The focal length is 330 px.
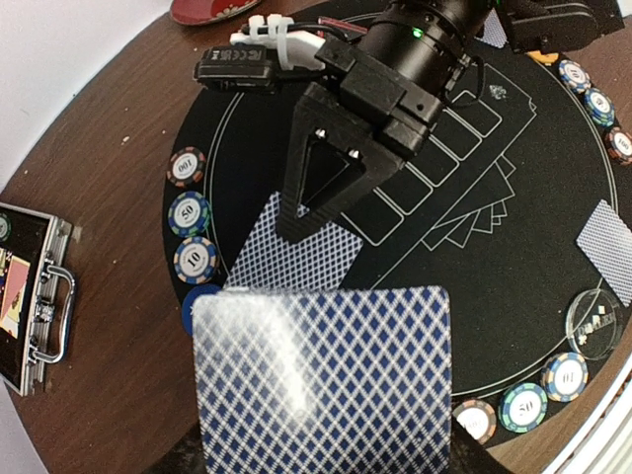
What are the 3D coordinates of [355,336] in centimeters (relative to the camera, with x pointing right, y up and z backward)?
(0.7, -1.9, -6.9)

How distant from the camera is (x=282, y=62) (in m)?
0.174

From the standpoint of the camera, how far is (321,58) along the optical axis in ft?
0.456

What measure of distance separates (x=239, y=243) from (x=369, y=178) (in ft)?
0.465

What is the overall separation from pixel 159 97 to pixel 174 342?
27.1cm

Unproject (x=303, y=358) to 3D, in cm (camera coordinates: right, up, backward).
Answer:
(-0.4, -2.4, -6.8)

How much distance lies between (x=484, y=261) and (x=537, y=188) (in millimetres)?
87

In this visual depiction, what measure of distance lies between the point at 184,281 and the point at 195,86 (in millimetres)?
217

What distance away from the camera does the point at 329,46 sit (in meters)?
0.137

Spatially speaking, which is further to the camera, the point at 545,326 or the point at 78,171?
the point at 78,171

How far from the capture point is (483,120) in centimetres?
26.6

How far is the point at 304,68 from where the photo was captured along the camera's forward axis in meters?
0.180

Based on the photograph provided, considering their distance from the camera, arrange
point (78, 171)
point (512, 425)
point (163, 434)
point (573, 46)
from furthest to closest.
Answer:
point (78, 171)
point (163, 434)
point (512, 425)
point (573, 46)

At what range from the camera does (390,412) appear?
0.065 m

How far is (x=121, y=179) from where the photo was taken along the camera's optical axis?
1.005 feet

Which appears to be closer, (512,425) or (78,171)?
(512,425)

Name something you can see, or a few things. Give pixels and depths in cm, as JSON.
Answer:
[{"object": "counter", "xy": [109, 158], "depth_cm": 31.7}, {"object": "single card", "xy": [296, 259], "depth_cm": 19.7}, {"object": "mat", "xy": [513, 316], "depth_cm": 22.6}, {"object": "deck", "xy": [321, 380], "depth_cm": 6.7}]

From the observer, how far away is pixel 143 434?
9.55 inches
